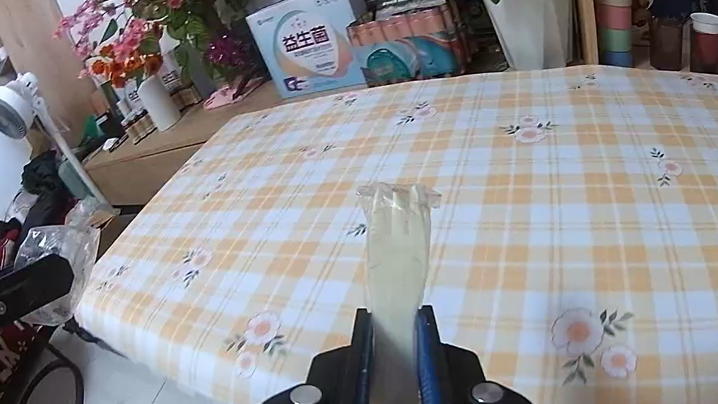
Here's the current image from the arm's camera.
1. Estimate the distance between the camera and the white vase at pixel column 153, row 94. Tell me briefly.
Maybe 1089 mm.
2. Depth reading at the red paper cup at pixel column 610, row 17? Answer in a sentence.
It's 506 mm away.
